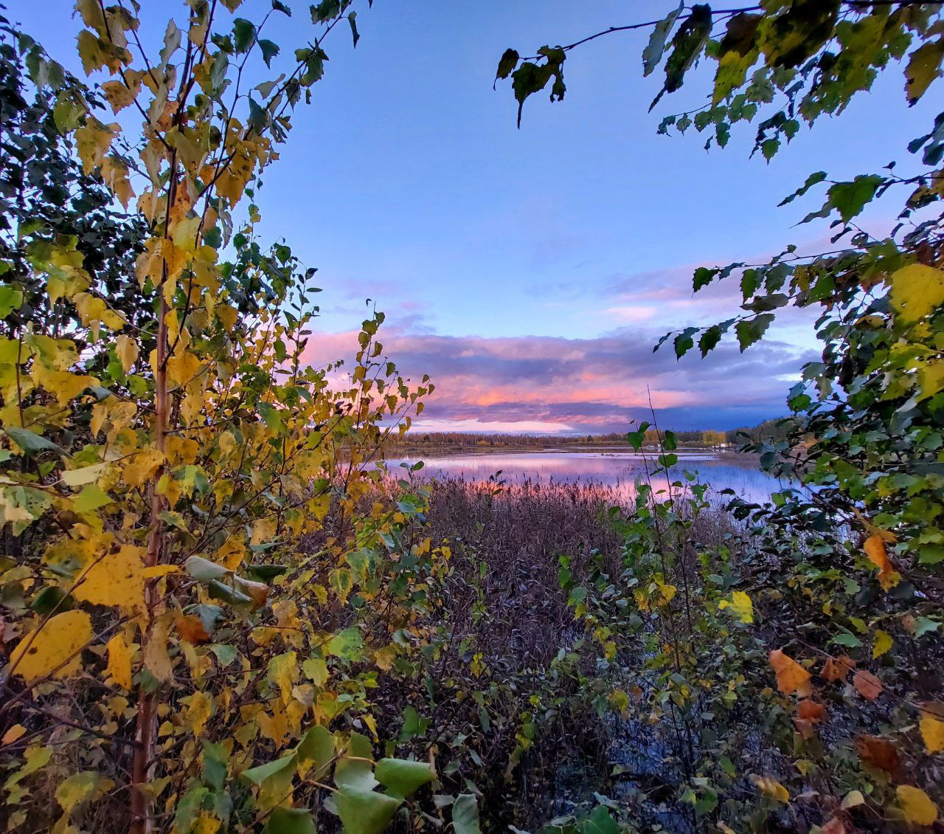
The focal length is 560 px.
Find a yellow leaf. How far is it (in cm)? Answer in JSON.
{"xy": [53, 647], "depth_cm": 38.1}
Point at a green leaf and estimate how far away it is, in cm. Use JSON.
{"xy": [403, 776], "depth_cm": 36.3}
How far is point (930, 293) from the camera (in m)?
0.473
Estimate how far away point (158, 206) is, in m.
0.570
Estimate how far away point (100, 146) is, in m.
0.548
